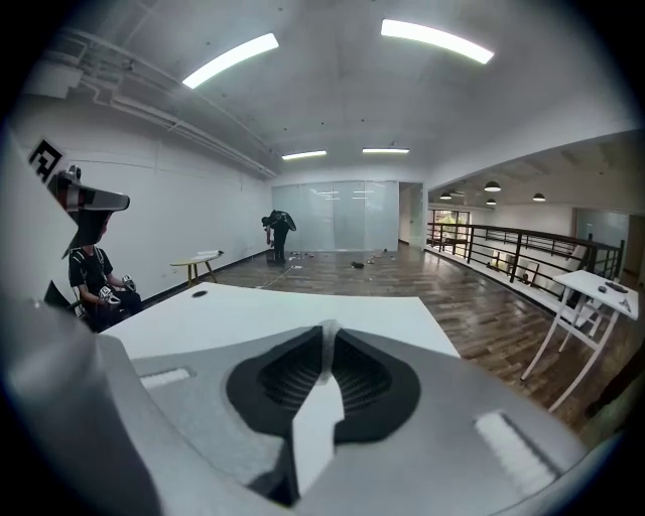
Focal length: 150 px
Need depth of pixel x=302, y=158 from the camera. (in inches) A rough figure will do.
Roughly 160 inches.
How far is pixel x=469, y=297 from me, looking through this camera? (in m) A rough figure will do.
It's roughly 1.54 metres from the lens.
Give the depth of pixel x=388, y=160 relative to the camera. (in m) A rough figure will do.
Roughly 3.78 metres.
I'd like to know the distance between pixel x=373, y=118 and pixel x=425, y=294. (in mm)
About 3734 millimetres.
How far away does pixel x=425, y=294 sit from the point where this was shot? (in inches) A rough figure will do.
70 inches, roughly.
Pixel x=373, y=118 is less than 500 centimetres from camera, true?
Yes
